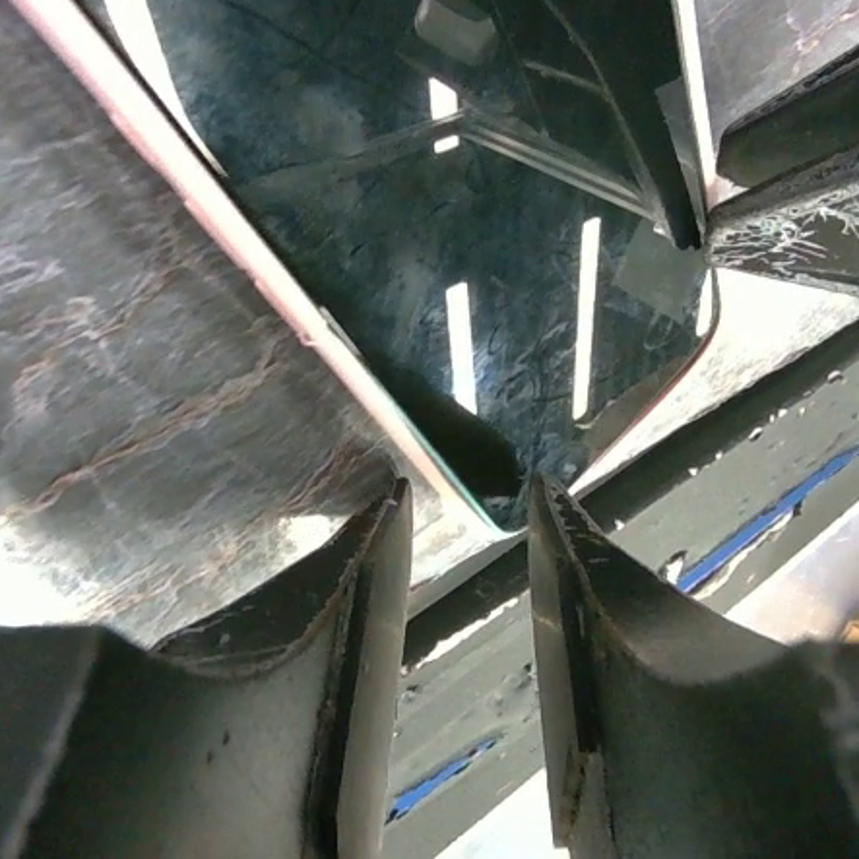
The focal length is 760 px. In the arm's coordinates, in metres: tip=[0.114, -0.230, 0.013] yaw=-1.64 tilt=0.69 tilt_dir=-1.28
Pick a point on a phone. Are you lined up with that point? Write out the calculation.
Phone: at (392, 142)
Where the gripper would land if it went straight down: (466, 492)
Error right in the picture: about -0.013 m
Error up in the picture: about 0.072 m
Picture right, in the arm's axes = (cos(yaw), sin(yaw)) = (cos(-1.64), sin(-1.64)) = (-0.069, -0.998)
Picture up, in the arm's axes = (-sin(yaw), cos(yaw)) = (0.998, -0.069)
Move = error right * picture right + error up * picture up = -0.013 * (-0.069, -0.998) + 0.072 * (0.998, -0.069) = (0.073, 0.008) m
New position = tip + move = (0.114, -0.230) + (0.073, 0.008) = (0.187, -0.222) m
Distance to move = sqrt(0.073^2 + 0.008^2) = 0.073 m
Lined up (within 0.02 m)? 0.073 >= 0.02, so no
